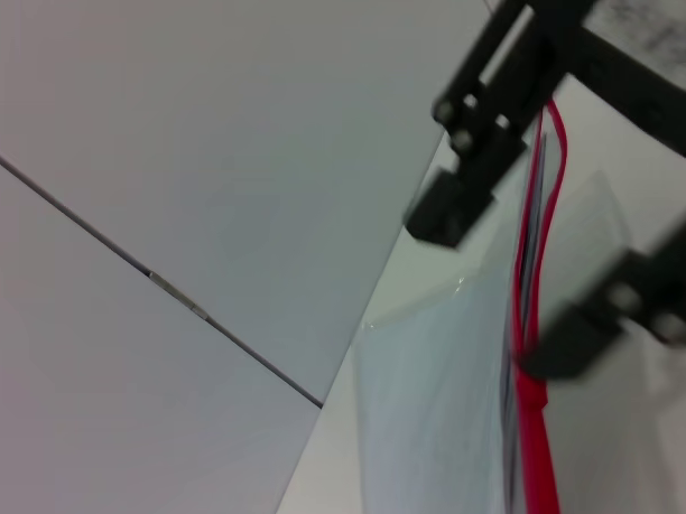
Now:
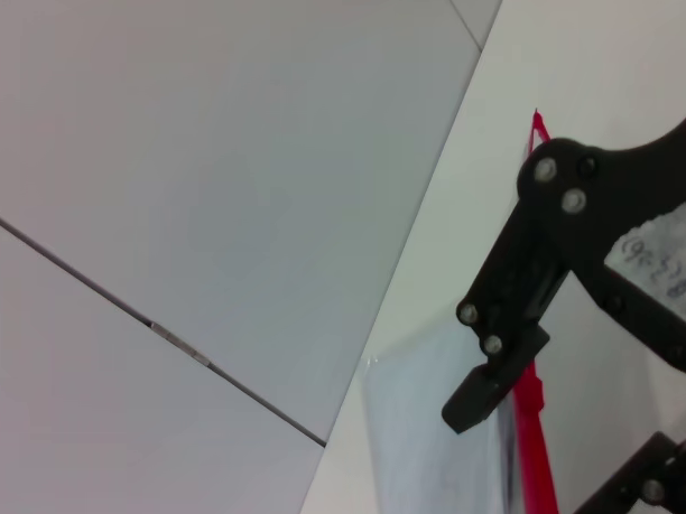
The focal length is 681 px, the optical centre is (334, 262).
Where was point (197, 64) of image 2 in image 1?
[204, 9]
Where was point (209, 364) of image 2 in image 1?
[207, 318]
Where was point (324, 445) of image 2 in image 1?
[320, 406]
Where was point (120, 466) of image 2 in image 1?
[114, 414]
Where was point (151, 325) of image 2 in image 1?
[150, 274]
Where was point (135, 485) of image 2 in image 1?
[128, 434]
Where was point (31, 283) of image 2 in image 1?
[28, 224]
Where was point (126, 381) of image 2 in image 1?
[122, 329]
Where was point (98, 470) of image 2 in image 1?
[91, 418]
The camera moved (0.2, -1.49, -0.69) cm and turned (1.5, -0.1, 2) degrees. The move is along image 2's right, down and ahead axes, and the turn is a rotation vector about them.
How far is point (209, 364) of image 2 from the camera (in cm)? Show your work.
Match in image 1: (207, 318)
Lens distortion: small
Without the rotation = (207, 318) rotated by (-1.5, 0.1, -2) degrees = (210, 340)
Parallax in y = 340 − 364 = -24 px
Pixels from centre = 340 − 262 = 78 px
Depth = (focal length × move down − pixels from centre × move ahead) / parallax = (681 × (-1.49) − 78 × (-0.69)) / (-24) = (-1014.69 − (-53.82)) / (-24) = -960.87 / (-24) = 40.0 cm
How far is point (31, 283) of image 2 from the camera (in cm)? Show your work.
Match in image 1: (28, 224)
Lens distortion: small
Without the rotation = (28, 224) rotated by (-1.5, 0.1, -2) degrees = (29, 253)
Parallax in y = 253 − 283 = -30 px
Pixels from centre = 253 − 262 = -9 px
Depth = (focal length × move down − pixels from centre × move ahead) / parallax = (681 × (-1.49) − (-9) × (-0.69)) / (-30) = (-1014.69 − 6.21) / (-30) = -1020.9 / (-30) = 34.0 cm
